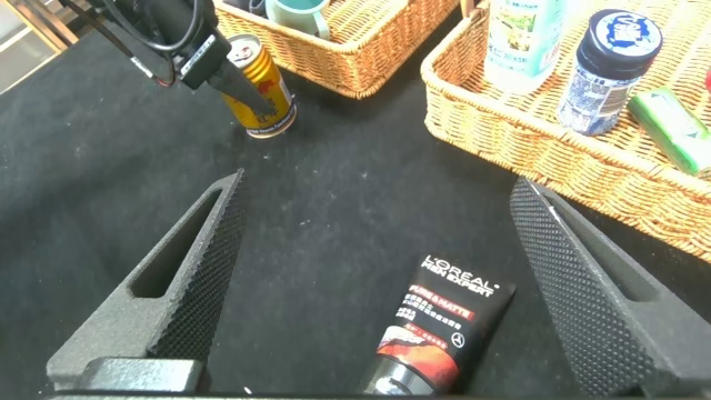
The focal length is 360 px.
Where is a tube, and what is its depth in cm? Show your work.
Pixel: (456, 301)
Opposite edges: (395, 316), (468, 354)
Size in the image = √((468 − 395)² + (354 − 316)²) = 82 px
Actual size ≈ 5.3 cm
Depth = focal length × actual size / size in the image = 360 × 5.3 / 82 = 23.3 cm
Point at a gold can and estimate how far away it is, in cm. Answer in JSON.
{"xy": [248, 56], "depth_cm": 34.6}
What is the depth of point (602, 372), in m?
0.079
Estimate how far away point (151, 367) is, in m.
0.066
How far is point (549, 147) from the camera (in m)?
0.271
